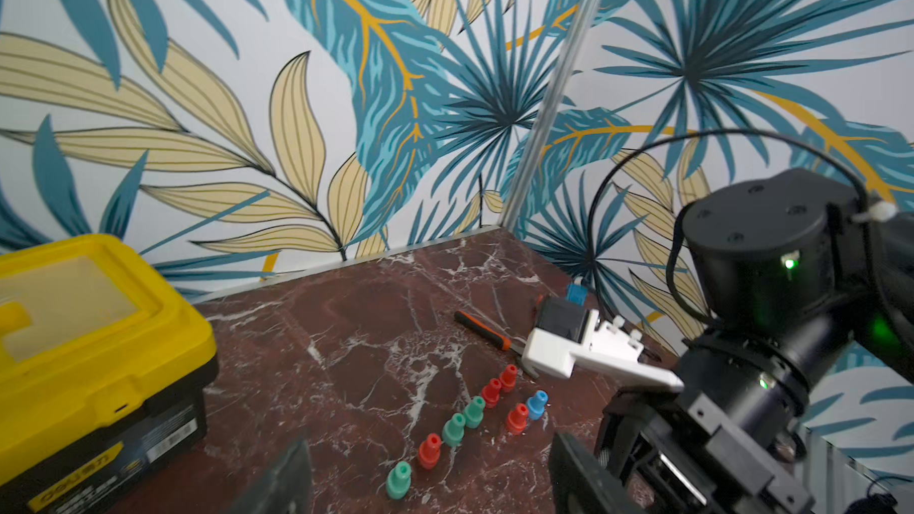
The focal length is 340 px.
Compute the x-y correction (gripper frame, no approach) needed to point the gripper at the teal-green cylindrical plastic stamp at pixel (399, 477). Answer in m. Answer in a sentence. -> The sideways and vertical offset from the gripper's axis to the teal-green cylindrical plastic stamp at pixel (399, 477) is 0.033 m to the left and 0.270 m down.
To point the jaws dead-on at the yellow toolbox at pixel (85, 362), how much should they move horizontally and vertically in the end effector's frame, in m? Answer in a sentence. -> Aligning the claw with the yellow toolbox at pixel (85, 362) in gripper coordinates takes 0.237 m to the left and 0.078 m down.
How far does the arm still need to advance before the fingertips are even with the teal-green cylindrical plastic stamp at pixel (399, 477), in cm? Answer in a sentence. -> In the gripper's forward direction, the gap from the tips to the teal-green cylindrical plastic stamp at pixel (399, 477) measures 15.8 cm.
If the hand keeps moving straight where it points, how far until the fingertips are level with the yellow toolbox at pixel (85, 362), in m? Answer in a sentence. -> Projected onto the approach axis, the distance from the fingertips to the yellow toolbox at pixel (85, 362) comes to 0.113 m.
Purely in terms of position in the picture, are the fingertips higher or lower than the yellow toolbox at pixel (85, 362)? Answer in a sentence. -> The fingertips are lower in the picture.
